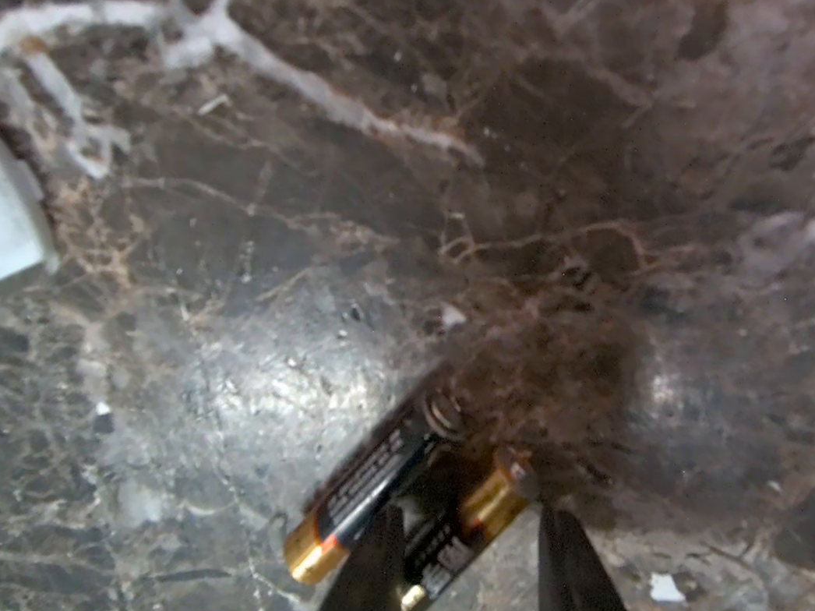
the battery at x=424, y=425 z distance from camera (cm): 8.5
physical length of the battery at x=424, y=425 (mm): 44
